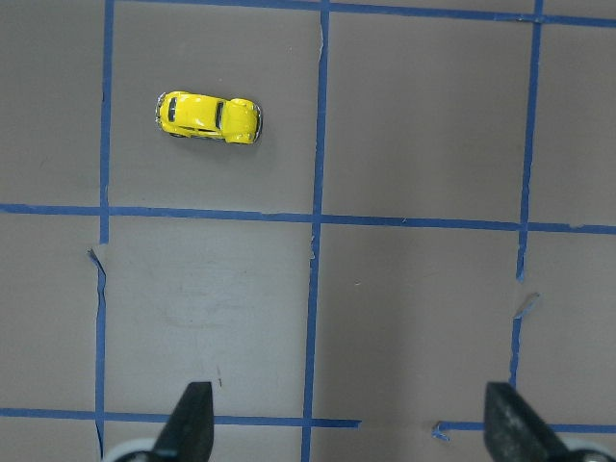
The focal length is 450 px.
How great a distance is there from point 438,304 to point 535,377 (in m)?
0.15

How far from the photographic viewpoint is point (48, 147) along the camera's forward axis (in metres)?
0.50

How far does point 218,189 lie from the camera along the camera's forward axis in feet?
1.67

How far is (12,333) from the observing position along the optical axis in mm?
510

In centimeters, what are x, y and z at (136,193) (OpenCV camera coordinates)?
(-19.8, -4.4, 50.7)

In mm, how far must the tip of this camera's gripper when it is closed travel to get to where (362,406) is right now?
396

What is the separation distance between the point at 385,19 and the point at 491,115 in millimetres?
163

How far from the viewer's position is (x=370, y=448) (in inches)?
20.75

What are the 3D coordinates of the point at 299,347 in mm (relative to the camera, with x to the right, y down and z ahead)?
(-13, 134, 520)

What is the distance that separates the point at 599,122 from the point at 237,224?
43.6cm

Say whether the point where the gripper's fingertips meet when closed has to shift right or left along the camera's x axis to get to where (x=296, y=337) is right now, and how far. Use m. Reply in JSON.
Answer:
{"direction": "left", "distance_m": 0.028}

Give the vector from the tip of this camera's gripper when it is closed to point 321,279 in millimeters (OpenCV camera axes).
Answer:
(1, -3, 357)

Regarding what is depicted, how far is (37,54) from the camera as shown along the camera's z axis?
0.50 meters

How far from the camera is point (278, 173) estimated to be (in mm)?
510

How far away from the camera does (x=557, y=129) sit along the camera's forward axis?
20.31 inches

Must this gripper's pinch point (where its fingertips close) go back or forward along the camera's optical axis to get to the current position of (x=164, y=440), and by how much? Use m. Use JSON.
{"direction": "back", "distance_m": 0.048}

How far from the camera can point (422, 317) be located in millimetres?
522

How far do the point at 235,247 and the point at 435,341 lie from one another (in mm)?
258

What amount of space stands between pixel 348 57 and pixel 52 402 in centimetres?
52.4

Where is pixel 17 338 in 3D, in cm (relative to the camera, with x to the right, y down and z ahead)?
(-33.6, 12.1, 51.0)

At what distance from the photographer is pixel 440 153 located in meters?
0.51

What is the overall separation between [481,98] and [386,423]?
1.295 feet
